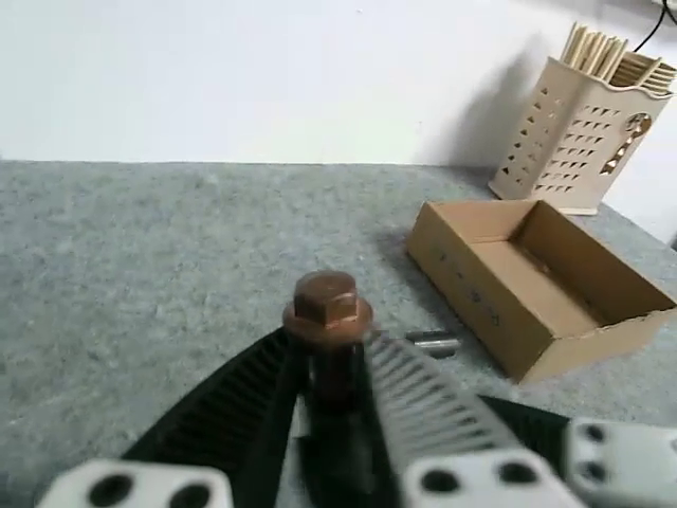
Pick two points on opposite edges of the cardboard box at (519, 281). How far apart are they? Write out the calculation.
Actual span ≈ 18.3 cm
Opposite edges: (423, 207), (613, 355)
Span in the image = √((613 - 423)² + (355 - 207)²) = 241 px
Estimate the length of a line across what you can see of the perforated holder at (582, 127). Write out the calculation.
Actual span ≈ 14.4 cm
Opposite edges: (522, 115), (625, 164)
Span in the image = √((625 - 522)² + (164 - 115)²) = 114 px
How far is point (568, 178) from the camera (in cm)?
56.2
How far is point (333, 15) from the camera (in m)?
0.430
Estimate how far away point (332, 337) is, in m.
0.106
